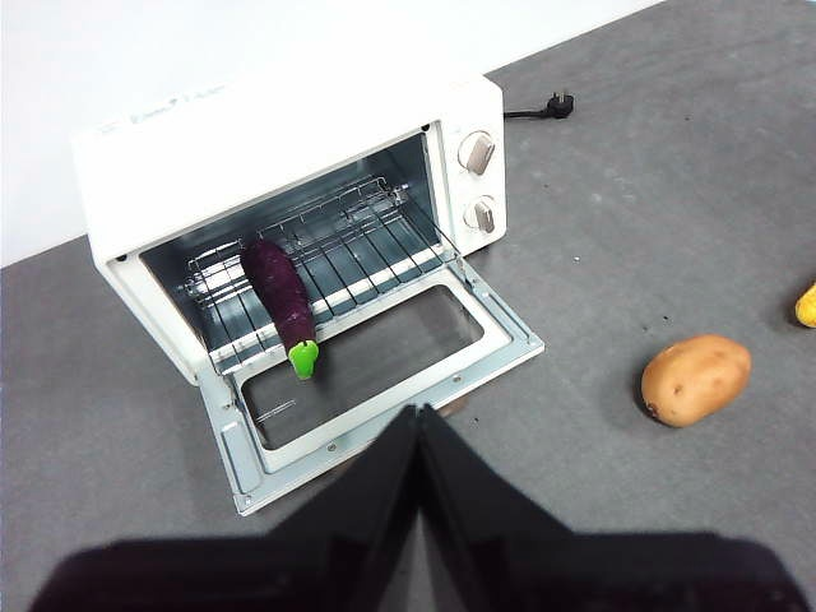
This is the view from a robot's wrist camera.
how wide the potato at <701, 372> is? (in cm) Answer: 6.1 cm
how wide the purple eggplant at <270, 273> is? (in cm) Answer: 3.7 cm
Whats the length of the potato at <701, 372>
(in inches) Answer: 3.6 in
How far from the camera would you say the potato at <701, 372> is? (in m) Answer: 0.462 m
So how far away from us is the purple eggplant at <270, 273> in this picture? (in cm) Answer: 53.1 cm
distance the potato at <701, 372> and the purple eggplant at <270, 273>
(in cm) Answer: 37.6 cm
